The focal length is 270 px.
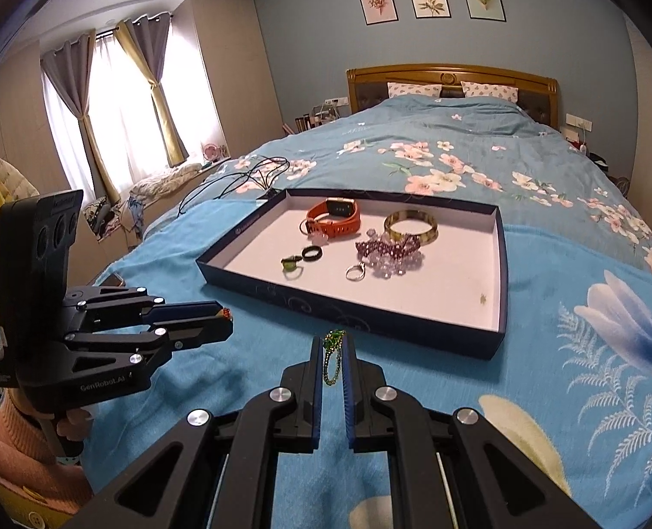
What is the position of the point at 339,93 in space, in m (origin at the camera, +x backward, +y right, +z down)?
(-2.170, 0.127, -1.664)

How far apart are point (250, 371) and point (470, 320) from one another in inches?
6.90

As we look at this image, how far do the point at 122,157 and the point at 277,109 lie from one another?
1.729 meters

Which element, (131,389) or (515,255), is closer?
(131,389)

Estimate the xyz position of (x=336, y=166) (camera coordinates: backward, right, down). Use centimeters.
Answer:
(-64.3, 2.7, -25.0)

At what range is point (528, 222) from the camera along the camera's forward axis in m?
0.376

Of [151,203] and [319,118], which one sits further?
[319,118]

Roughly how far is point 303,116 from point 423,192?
2.319m

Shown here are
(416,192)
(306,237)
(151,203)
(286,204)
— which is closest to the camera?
(306,237)

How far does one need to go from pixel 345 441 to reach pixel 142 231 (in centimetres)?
220.6

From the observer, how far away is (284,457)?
0.129 m

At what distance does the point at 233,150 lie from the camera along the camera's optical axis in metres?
2.312

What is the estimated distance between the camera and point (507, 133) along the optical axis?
3.631ft

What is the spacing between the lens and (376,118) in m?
1.435

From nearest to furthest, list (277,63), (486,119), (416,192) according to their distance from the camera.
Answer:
(416,192)
(486,119)
(277,63)

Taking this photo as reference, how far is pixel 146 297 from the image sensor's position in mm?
164

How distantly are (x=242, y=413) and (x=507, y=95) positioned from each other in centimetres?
213.7

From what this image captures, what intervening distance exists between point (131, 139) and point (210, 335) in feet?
8.551

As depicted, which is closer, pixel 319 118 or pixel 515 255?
pixel 515 255

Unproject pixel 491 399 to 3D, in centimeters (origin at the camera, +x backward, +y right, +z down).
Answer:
(-12.9, 10.6, 8.5)

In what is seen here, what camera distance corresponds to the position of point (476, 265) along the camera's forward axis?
0.227m

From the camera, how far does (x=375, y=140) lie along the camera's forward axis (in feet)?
2.764

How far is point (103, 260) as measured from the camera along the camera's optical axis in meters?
1.472
